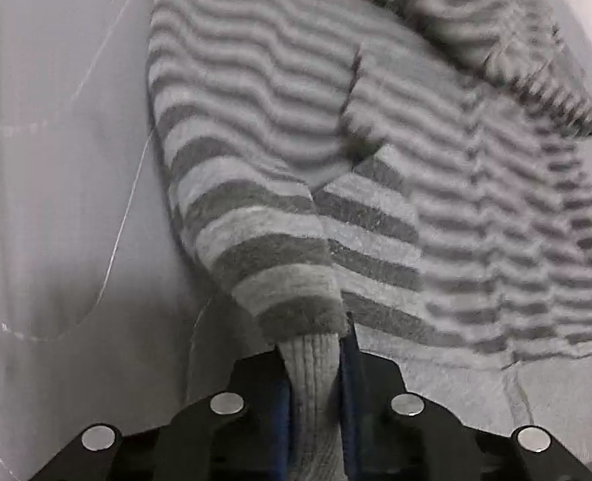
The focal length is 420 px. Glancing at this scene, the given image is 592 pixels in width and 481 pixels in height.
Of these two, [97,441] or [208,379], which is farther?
[208,379]

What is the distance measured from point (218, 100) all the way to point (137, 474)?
0.13 m

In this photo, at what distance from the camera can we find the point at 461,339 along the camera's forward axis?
189mm

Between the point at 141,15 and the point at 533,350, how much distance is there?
280mm

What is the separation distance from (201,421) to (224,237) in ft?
0.20

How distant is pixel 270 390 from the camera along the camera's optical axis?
8.6cm

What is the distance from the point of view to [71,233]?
4.95 inches

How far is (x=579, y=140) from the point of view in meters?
0.38

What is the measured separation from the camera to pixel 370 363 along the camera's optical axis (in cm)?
9.4

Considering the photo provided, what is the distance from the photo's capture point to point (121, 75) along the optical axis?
14.5 cm

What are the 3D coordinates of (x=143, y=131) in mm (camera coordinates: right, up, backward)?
(-58, 40, -146)

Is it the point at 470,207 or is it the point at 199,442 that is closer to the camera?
the point at 199,442

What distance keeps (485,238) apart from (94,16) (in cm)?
23.0

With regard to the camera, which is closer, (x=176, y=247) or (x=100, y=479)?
(x=100, y=479)

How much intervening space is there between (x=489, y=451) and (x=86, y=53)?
18.2cm

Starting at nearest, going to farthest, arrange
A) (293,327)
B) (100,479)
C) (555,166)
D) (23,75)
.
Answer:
(100,479) → (293,327) → (23,75) → (555,166)

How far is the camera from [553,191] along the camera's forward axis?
0.909 feet

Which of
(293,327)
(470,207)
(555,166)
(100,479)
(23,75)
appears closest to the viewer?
(100,479)

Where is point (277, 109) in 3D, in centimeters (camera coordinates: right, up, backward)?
(-0.9, 5.8, -17.9)

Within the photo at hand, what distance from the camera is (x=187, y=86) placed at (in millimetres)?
152

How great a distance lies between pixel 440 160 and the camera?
21.8cm

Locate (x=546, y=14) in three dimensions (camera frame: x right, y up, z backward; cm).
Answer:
(25.8, 23.2, -32.4)

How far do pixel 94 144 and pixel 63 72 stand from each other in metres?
0.03
